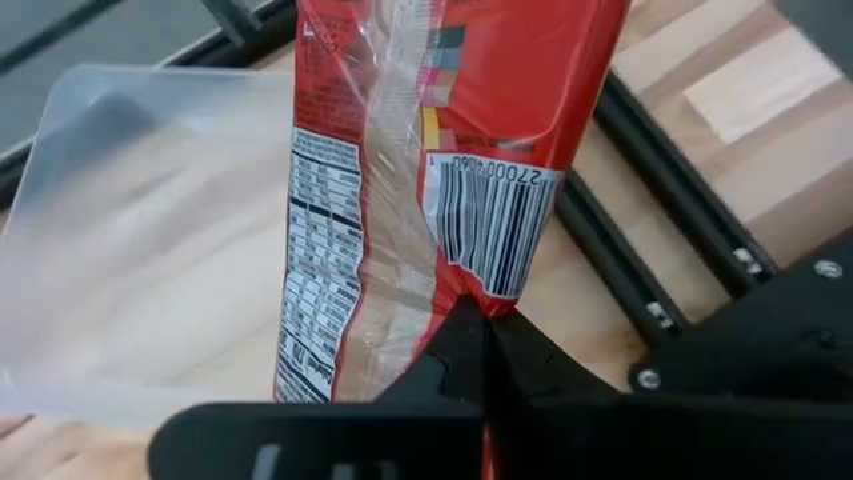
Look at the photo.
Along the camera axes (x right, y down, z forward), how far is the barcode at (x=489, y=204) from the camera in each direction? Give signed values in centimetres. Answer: [1.4, -0.8, 9.7]
